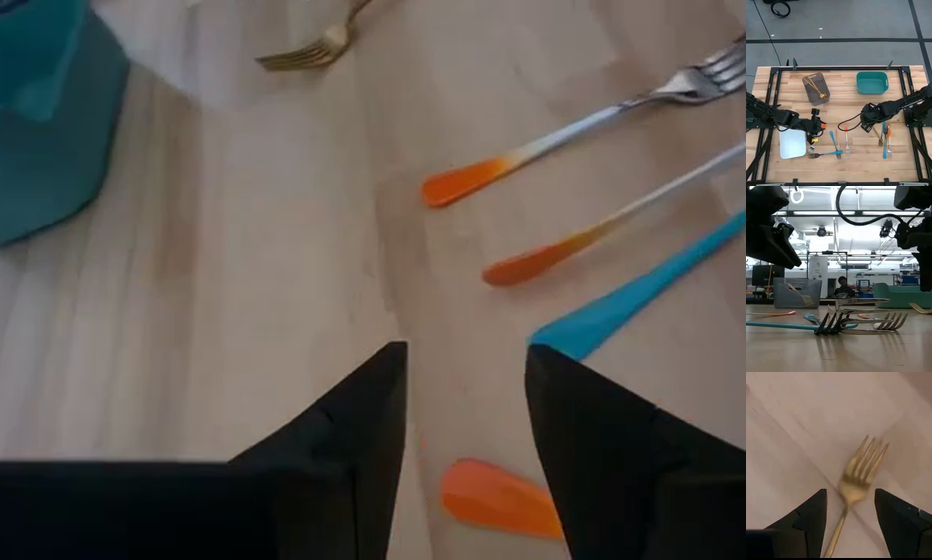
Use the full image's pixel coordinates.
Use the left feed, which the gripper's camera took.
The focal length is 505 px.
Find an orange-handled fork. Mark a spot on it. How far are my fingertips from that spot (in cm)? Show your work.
Where the fingertips would meet: at (475, 373), depth ≈ 11.0 cm
Orange-handled fork: at (497, 501), depth ≈ 17.6 cm
Forward = object depth - fingertip depth = 17.6 - 11.0 = 6.6 cm
Right of the fingertips ≈ 1.4 cm
Down from the fingertips ≈ 5.7 cm
Total distance = sqrt(forward^2 + right^2 + down^2) = sqrt(6.6^2 + 1.4^2 + 5.7^2) = 8.8 cm
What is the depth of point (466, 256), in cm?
22.5
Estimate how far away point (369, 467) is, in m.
0.066
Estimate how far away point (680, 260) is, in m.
0.191
